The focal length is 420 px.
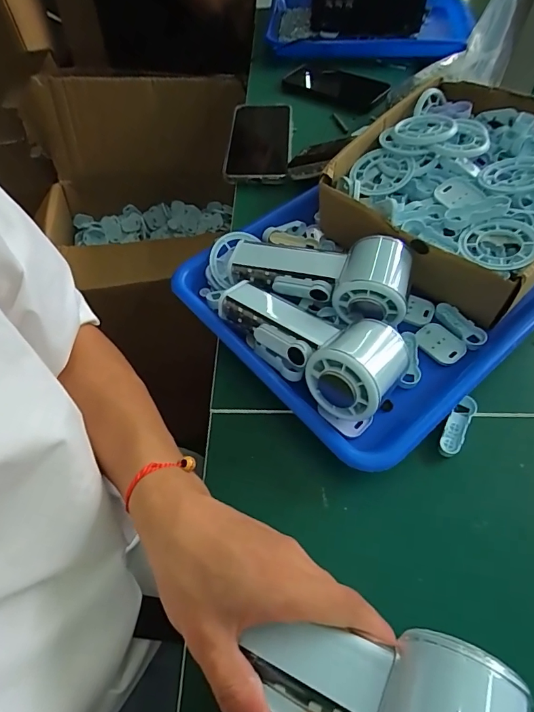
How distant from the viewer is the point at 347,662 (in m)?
0.196

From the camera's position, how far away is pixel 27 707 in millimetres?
224

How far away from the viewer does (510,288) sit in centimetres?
30.8

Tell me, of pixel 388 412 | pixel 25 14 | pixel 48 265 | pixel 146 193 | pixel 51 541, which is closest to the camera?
pixel 51 541

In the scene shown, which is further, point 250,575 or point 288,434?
point 288,434

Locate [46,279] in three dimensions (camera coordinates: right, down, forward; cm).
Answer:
(-14.1, -4.9, 27.2)

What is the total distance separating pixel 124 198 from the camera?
89.9cm

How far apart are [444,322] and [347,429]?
13.2 centimetres

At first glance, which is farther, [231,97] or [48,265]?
[231,97]

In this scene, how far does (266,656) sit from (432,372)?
0.229 meters

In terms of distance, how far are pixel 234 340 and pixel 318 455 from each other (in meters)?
0.111

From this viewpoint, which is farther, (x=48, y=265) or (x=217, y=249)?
(x=217, y=249)

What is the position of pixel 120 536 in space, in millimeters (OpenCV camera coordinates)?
(-99, 122, 288)

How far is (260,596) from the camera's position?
201 mm

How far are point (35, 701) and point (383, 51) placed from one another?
2.676ft

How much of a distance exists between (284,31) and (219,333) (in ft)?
2.347

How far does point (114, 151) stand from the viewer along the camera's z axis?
0.829 metres

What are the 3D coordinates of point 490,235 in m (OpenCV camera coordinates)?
(0.177, -0.096, 0.336)

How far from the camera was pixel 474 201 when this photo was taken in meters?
0.342

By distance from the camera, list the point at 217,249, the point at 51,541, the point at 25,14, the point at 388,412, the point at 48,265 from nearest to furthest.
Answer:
the point at 51,541, the point at 48,265, the point at 388,412, the point at 217,249, the point at 25,14

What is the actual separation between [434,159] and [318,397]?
0.241 m

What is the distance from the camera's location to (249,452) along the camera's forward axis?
0.332 metres

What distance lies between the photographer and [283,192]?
0.500m
